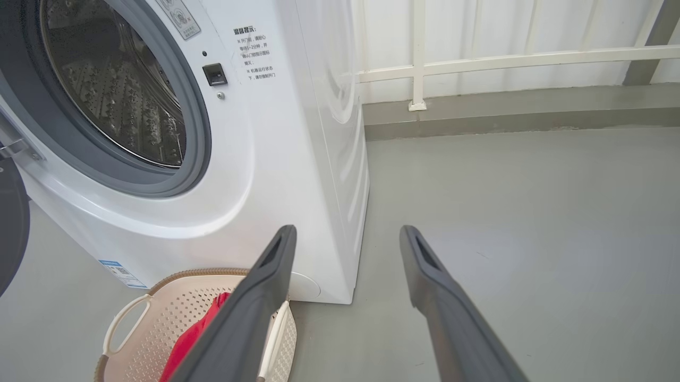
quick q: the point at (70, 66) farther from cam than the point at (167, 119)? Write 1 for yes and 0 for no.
0
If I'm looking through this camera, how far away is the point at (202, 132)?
33.4cm.
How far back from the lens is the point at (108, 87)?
48.0cm.
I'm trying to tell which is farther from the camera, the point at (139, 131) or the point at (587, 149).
The point at (587, 149).
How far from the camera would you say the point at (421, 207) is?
76.8cm.
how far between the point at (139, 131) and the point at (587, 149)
127.8cm.
